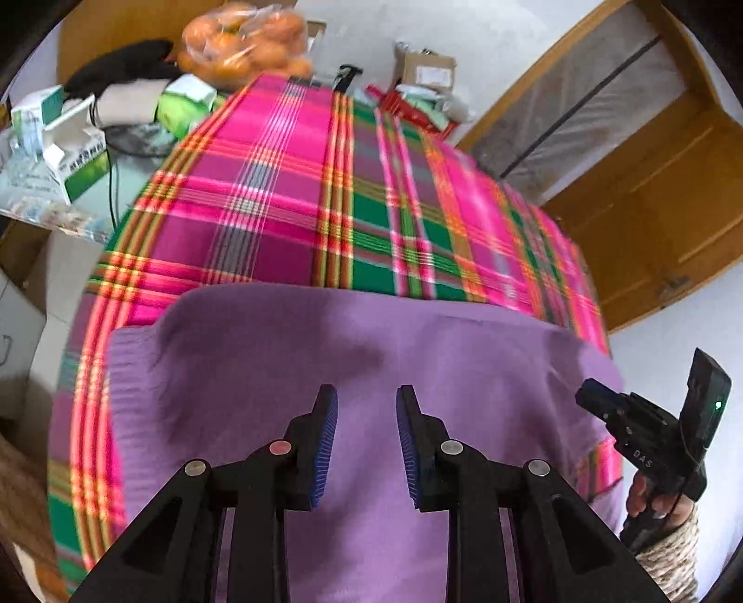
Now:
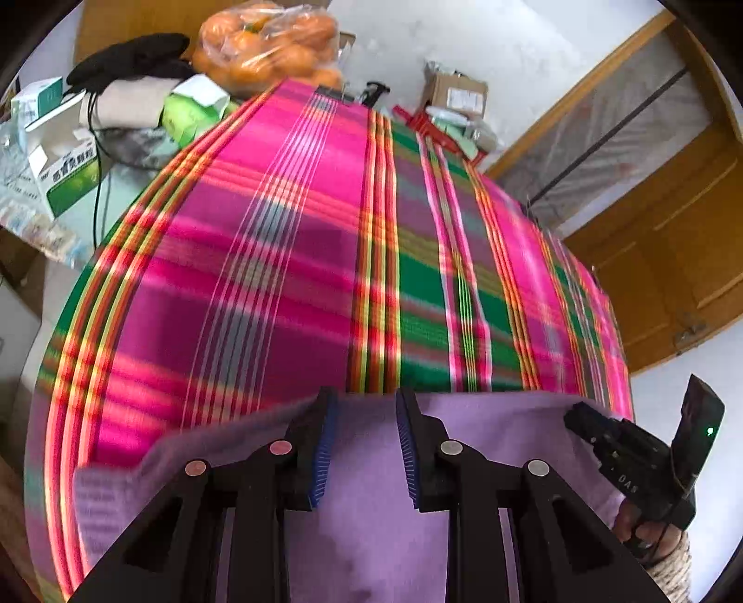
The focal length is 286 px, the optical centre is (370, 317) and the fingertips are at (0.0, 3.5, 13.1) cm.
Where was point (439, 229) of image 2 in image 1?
[388, 177]
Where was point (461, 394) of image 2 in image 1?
[407, 299]
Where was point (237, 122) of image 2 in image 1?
[226, 112]
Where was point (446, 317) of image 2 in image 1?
[390, 234]
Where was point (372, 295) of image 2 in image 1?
[330, 219]
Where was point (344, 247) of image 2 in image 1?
[311, 190]
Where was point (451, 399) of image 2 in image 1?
[398, 304]
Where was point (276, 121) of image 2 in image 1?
[257, 108]
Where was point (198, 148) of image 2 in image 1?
[199, 132]
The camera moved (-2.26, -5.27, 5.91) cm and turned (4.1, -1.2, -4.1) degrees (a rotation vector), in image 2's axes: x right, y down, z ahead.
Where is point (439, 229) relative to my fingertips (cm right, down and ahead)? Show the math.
Match in image 1: (388, 177)
Lens distortion: small
Without the rotation = (388, 177) rotated by (-4.1, 1.2, 4.1) degrees = (402, 203)
Disparity in x = 402 - 439 = -37 px
Pixels from centre = 402 - 370 = 32 px
Depth = (focal length * move right - pixels from centre * move ahead) / disparity = (286 * (-2.26) - 32 * 5.91) / (-37) = (-646.36 - 189.12) / (-37) = -835.48 / (-37) = 22.6 cm
Right of the camera: about 5.7 cm
Down from the camera: about -7.4 cm
Offset = (right, down, depth) - fingertips = (5.7, -7.4, 22.6) - (0.0, 3.5, 13.1) = (5.7, -10.9, 9.5) cm
Would closing now pinch that exact spot? no
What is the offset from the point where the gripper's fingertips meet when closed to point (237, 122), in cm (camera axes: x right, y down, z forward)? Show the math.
Match in image 1: (226, 112)
Lens distortion: too large to triangulate
Depth: about 17.8 cm
Right of the camera: about -11.0 cm
Down from the camera: about -16.3 cm
Offset = (right, down, depth) - fingertips = (-11.0, -16.3, 17.8) - (0.0, 3.5, 13.1) = (-11.0, -19.8, 4.7) cm
Would closing now pinch that exact spot? no
